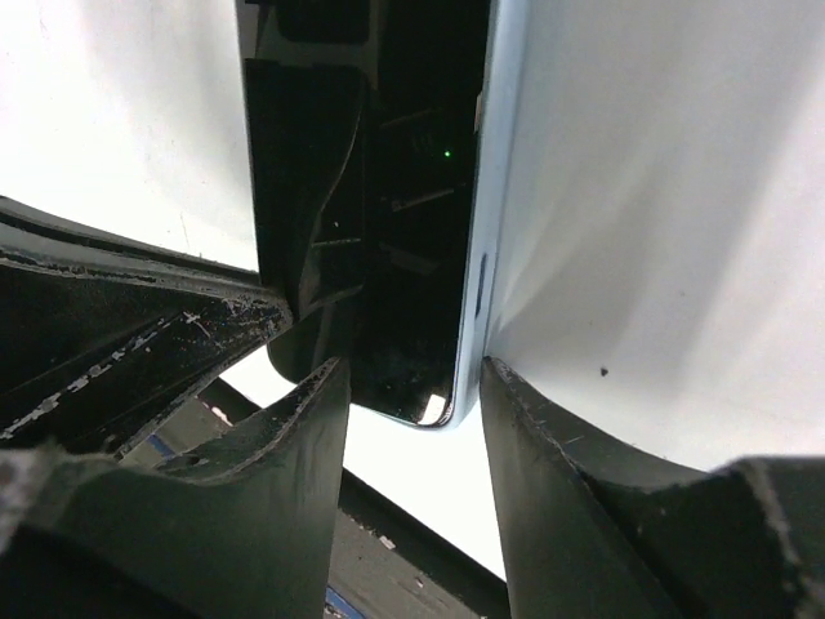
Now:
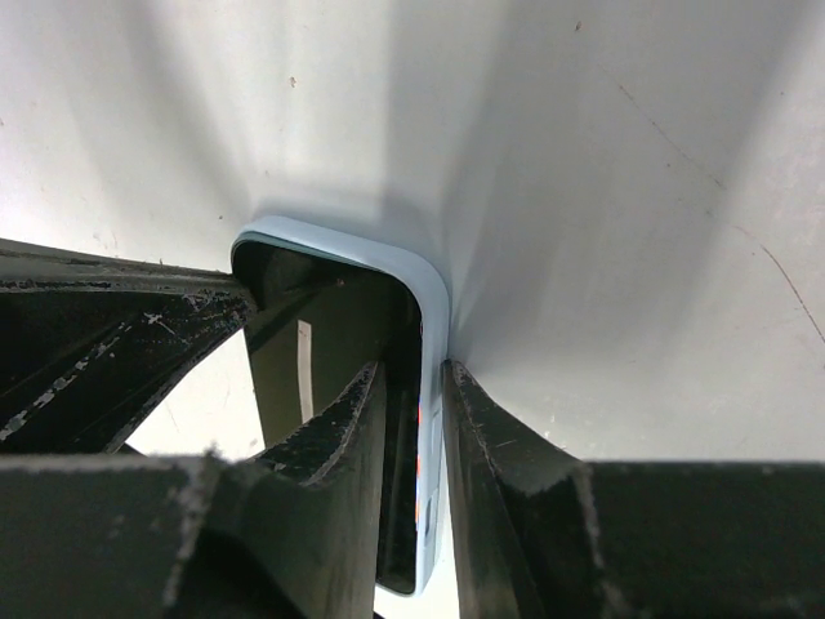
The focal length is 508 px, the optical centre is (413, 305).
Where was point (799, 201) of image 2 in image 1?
out of view
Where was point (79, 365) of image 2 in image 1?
moved
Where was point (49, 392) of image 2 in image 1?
moved
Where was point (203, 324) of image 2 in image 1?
moved
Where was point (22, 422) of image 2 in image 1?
moved
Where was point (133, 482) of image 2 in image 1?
on the gripper
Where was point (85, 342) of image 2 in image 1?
moved
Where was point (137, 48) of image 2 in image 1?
out of view
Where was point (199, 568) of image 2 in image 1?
on the gripper
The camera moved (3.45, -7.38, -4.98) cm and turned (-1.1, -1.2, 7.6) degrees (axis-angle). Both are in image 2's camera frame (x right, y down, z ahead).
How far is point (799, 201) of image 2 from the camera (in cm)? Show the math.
Same point in image 1: out of view, so can't triangulate
Depth: about 9.2 cm
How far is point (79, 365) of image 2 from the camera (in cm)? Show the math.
Same point in image 1: it moved, so can't triangulate
Depth: about 12.7 cm
